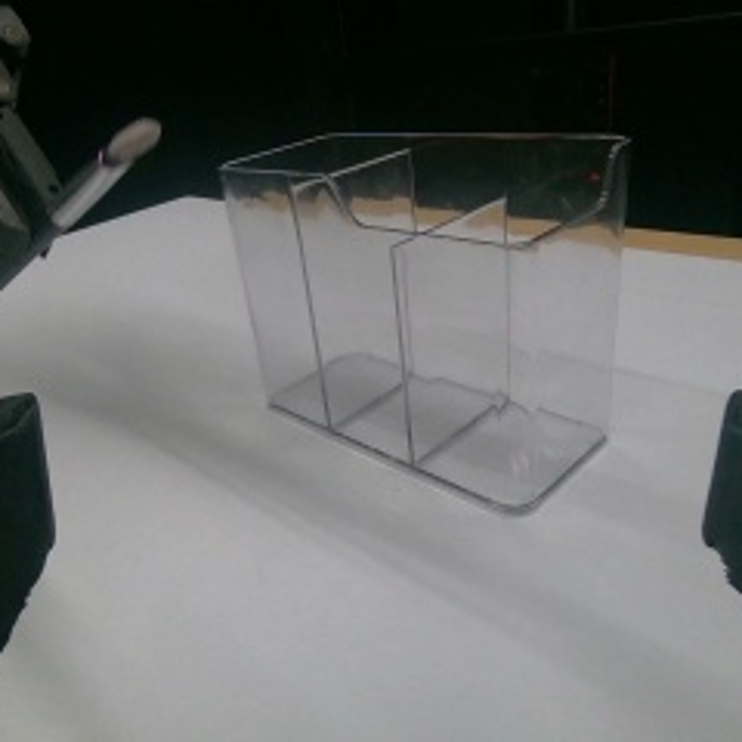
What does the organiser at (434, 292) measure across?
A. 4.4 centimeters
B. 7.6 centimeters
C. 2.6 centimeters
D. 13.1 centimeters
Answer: D
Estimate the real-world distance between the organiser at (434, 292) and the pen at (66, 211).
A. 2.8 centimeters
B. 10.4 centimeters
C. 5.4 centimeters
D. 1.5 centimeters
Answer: B
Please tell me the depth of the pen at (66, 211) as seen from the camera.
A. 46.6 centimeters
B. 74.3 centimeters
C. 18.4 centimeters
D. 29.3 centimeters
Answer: C
